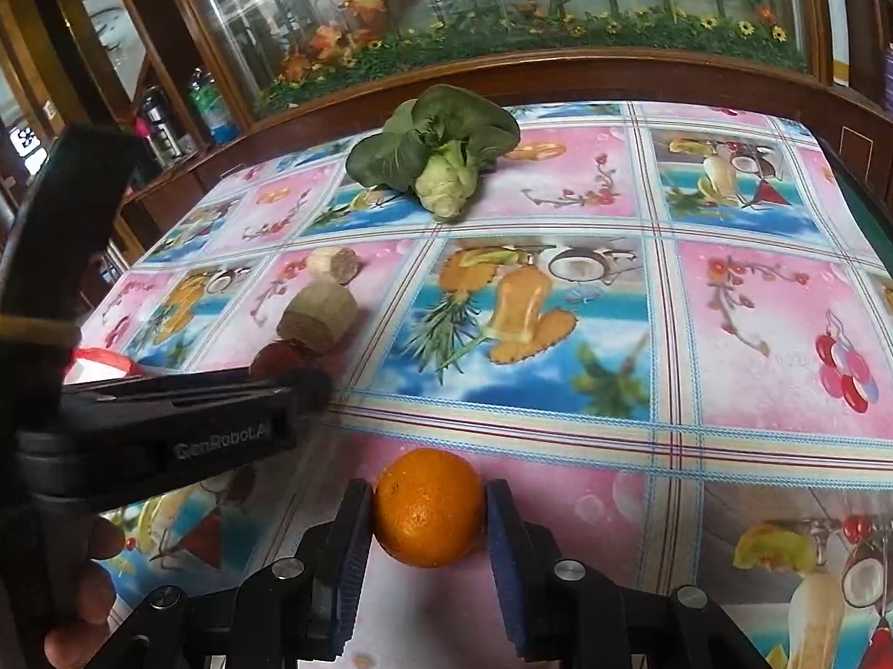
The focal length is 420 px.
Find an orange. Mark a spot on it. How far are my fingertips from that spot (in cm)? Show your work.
Where the fingertips would meet: pixel (426, 497), depth ≈ 12.9 cm
Orange: pixel (428, 497), depth ≈ 10.5 cm
Forward = object depth - fingertip depth = 10.5 - 12.9 = -2.4 cm
Right of the fingertips ≈ 0.0 cm
Down from the fingertips ≈ -0.7 cm
Straight-line distance = sqrt(forward^2 + right^2 + down^2) = sqrt((-2.4)^2 + 0.0^2 + (-0.7)^2) = 2.5 cm
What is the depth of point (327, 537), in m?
0.09
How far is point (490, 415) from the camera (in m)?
0.16
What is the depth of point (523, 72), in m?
0.79
